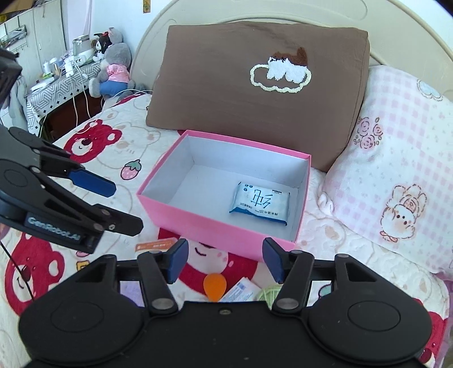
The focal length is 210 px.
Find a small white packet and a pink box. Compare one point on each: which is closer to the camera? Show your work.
Small white packet: pixel (262, 202), depth ≈ 44.4 cm
Pink box: pixel (186, 194), depth ≈ 49.0 cm
Compare the depths: 44.4 < 49.0
Closer to the camera: small white packet
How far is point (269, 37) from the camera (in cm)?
40.4
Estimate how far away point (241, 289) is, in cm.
33.4
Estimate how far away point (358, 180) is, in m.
0.374
